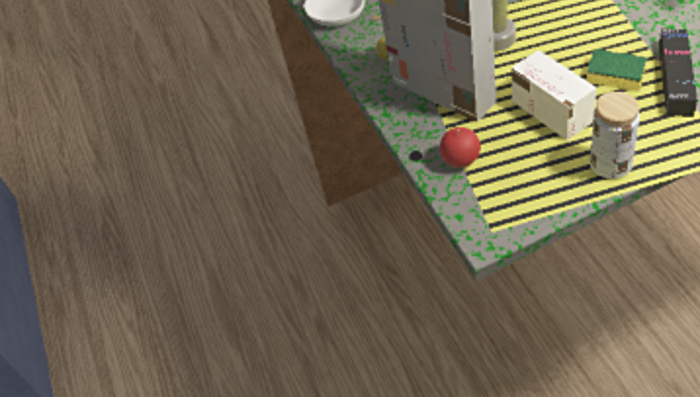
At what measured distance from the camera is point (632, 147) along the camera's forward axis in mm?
1166

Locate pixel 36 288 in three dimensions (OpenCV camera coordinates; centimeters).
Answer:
(-87.9, 24.7, 242.1)

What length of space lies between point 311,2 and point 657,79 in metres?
0.681

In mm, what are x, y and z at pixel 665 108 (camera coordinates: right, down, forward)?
(523, -148, 1281)

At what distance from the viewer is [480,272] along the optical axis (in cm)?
116.4

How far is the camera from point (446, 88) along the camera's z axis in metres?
1.329

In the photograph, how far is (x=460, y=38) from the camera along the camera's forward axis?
1.212 metres

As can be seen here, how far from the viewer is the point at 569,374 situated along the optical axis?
77.56 inches

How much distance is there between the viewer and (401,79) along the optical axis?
4.601 feet

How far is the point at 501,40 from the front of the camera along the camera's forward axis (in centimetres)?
141.4

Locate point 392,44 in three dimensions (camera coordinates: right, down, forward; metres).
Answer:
(0.072, -0.262, 1.349)

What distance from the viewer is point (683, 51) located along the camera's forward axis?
1.308 meters

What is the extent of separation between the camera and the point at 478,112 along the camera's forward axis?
4.333 feet
